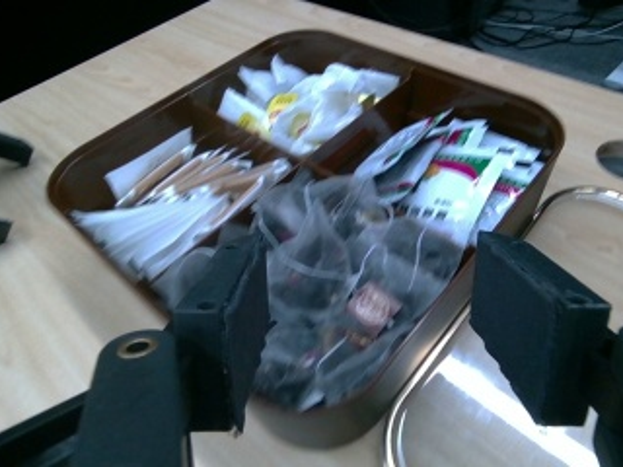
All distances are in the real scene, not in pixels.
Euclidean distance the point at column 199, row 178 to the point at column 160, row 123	6.6 centimeters
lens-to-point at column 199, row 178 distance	29.2 centimeters
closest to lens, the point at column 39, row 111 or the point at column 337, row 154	the point at column 337, row 154
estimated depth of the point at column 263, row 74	35.8 centimeters
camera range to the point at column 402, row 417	21.5 centimeters
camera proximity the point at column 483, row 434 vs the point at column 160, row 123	the point at column 483, row 434
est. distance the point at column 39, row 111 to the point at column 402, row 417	46.0 centimeters
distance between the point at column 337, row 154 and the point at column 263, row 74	11.5 centimeters
